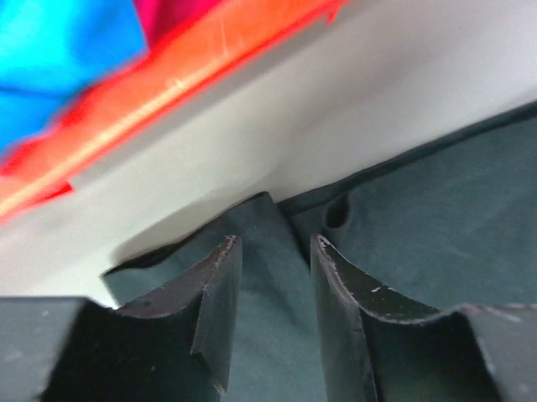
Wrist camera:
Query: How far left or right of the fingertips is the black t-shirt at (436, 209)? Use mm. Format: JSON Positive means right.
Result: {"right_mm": 80}
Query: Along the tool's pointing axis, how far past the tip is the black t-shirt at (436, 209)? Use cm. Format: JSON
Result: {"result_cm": 2.1}
